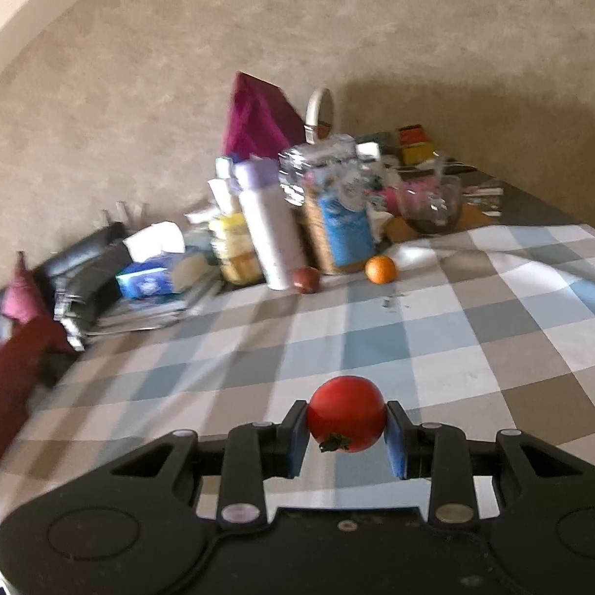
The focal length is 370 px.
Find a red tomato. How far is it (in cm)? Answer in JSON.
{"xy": [347, 410], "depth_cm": 12.9}
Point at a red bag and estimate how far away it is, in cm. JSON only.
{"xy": [265, 126], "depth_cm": 83.9}
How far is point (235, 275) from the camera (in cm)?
57.3
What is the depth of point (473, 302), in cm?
37.4
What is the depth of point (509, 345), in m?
0.300
